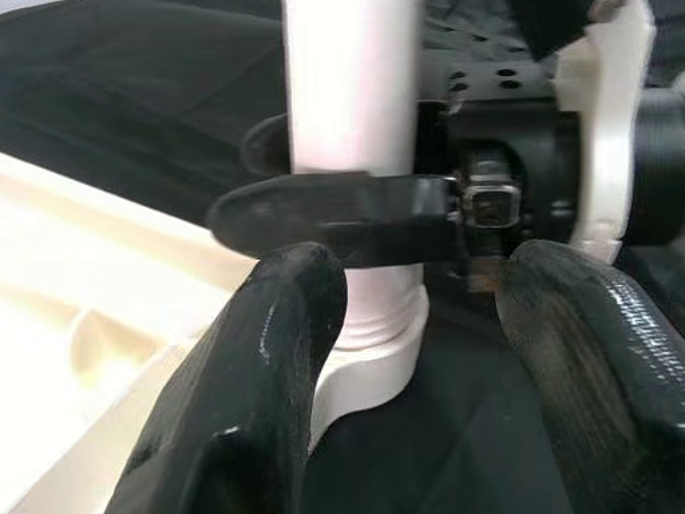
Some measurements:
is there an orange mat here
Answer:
no
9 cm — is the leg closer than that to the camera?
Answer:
no
